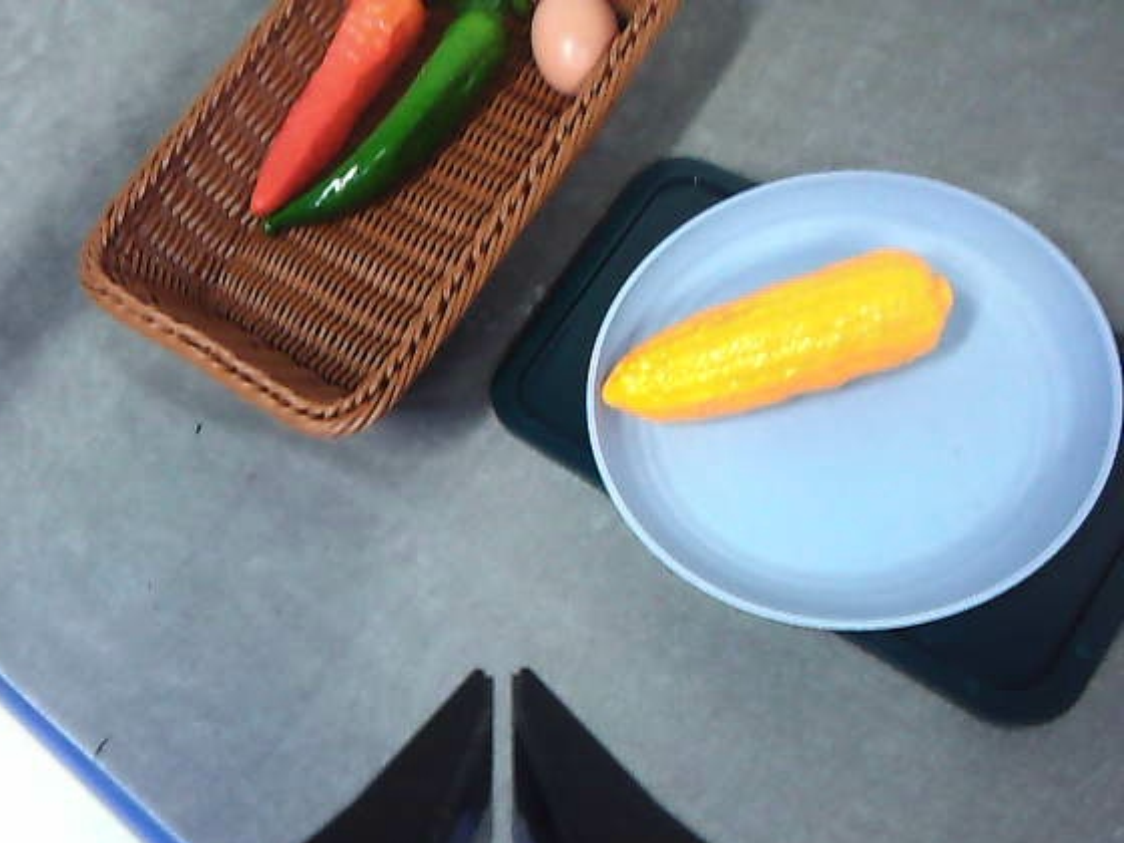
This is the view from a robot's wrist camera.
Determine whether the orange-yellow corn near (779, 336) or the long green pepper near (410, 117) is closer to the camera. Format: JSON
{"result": "orange-yellow corn"}
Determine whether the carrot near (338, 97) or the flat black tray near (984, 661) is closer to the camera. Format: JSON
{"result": "flat black tray"}
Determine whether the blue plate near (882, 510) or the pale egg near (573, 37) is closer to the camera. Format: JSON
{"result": "blue plate"}
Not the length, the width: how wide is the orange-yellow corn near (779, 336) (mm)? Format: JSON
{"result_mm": 44}
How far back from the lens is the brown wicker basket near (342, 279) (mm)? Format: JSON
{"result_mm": 464}
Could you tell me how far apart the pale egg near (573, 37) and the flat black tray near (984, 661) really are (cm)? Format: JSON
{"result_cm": 33}
